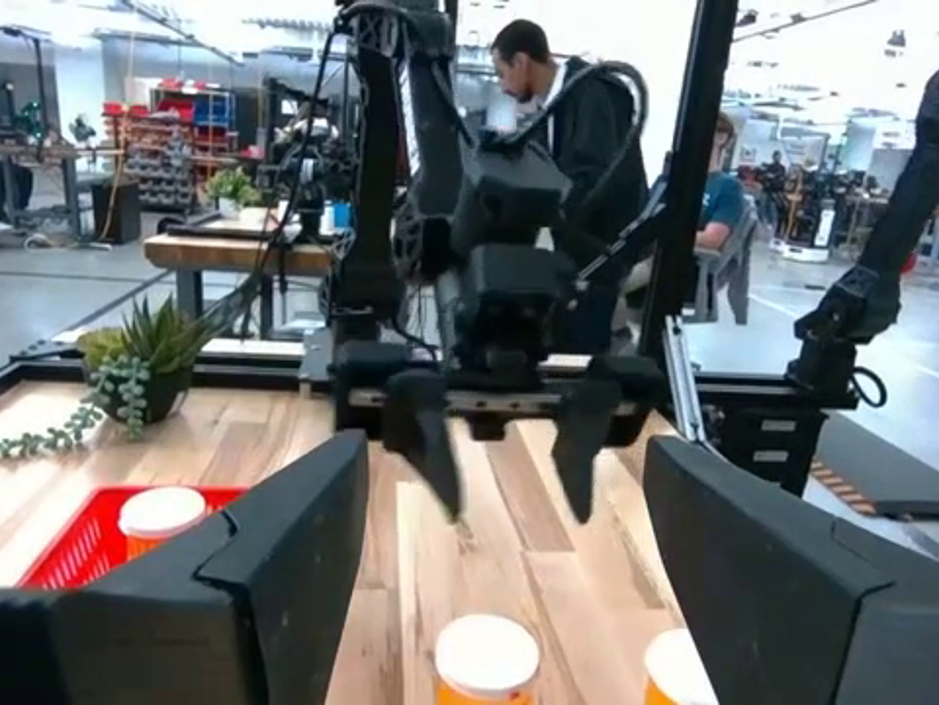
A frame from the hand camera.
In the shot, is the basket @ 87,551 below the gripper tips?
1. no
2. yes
2.
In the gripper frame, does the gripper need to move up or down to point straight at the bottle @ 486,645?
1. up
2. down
2.
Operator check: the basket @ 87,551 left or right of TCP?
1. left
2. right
1.
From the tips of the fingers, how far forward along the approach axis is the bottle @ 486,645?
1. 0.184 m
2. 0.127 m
2.
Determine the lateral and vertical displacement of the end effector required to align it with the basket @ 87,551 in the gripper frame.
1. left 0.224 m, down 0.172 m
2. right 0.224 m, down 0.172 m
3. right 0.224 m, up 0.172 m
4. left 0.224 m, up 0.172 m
1.
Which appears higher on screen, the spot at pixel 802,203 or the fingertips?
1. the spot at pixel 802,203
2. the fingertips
1.
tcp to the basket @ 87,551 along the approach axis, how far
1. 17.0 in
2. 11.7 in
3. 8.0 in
3.
